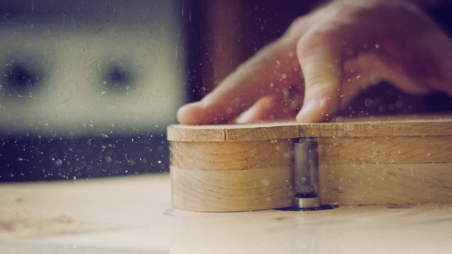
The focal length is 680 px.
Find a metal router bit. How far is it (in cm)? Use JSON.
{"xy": [306, 174], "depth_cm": 34.9}
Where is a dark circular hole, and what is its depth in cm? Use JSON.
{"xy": [309, 209], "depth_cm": 34.8}
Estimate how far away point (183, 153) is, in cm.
35.3
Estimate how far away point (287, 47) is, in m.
0.506
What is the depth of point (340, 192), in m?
0.357
